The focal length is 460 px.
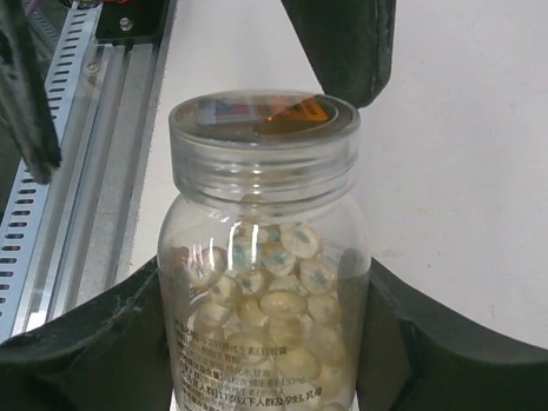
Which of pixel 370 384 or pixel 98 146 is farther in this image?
pixel 98 146

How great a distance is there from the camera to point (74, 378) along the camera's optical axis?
0.063m

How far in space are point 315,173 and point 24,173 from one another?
40.8 centimetres

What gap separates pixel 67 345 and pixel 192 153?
0.041 m

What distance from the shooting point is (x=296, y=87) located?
1.338ft

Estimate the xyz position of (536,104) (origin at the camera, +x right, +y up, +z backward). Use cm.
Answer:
(21.3, 8.2, -37.0)

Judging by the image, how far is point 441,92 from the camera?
0.387 m

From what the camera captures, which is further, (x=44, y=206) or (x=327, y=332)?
(x=44, y=206)

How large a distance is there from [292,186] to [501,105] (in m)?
0.348

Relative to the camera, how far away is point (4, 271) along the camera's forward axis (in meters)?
0.379

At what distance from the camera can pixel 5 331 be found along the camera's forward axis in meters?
0.357

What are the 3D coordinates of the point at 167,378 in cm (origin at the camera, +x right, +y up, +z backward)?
(-2.7, -4.5, -11.8)

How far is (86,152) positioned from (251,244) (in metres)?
0.369

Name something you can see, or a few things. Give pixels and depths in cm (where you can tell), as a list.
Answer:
- clear bottle [265,200]
- pills [275,342]: 9.7 cm

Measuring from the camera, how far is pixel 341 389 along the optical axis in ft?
0.364

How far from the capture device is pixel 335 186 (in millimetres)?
93

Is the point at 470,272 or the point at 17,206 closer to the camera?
the point at 470,272

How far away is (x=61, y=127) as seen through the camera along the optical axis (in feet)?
1.419
